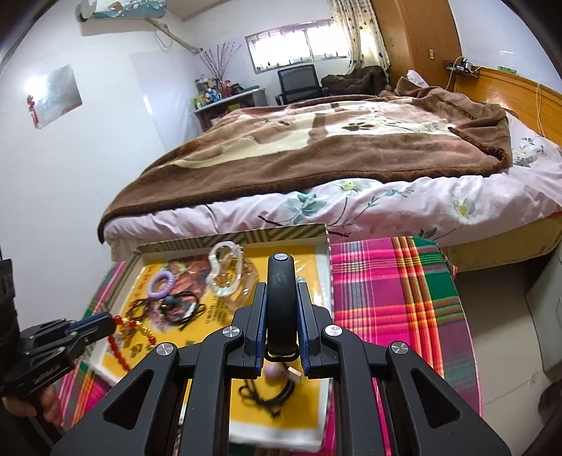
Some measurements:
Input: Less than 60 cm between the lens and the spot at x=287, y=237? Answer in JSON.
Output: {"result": true}
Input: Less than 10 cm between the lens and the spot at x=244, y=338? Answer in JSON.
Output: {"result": true}
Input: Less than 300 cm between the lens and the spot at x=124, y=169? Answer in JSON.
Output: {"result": true}
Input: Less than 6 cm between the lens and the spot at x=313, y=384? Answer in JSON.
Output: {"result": false}
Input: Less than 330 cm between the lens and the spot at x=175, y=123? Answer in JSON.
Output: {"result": true}
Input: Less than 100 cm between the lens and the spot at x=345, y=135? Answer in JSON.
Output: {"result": true}
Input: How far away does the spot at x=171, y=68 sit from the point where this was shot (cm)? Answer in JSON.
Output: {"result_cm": 157.7}
